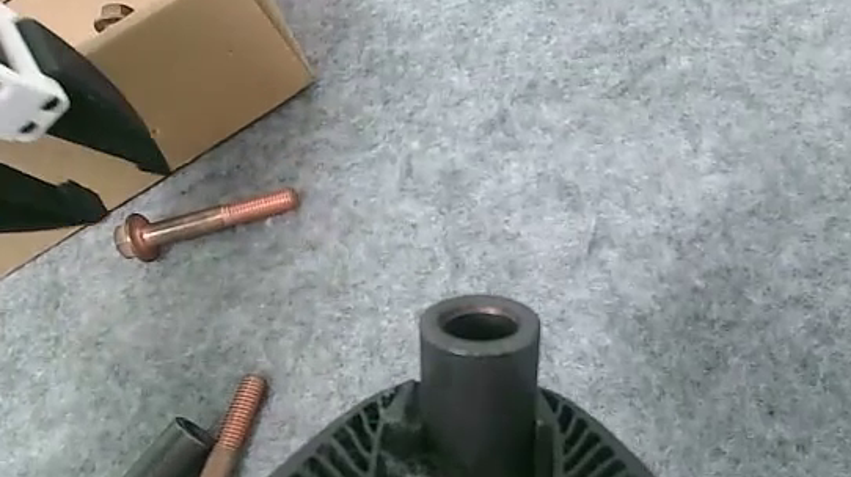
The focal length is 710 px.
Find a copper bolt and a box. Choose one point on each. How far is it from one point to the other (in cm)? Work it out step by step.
Copper bolt: at (142, 237), depth: about 28.9 cm
Box: at (204, 60), depth: about 28.4 cm
Gap in the image plane: about 7.6 cm
Depth gap = 28.9 - 28.4 = 0.5 cm
Distance = sqrt(gap in the image plane^2 + depth gap^2) = sqrt(7.6^2 + 0.5^2) = 7.6 cm
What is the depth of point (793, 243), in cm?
24.1
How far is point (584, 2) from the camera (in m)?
0.304
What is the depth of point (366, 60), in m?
0.320
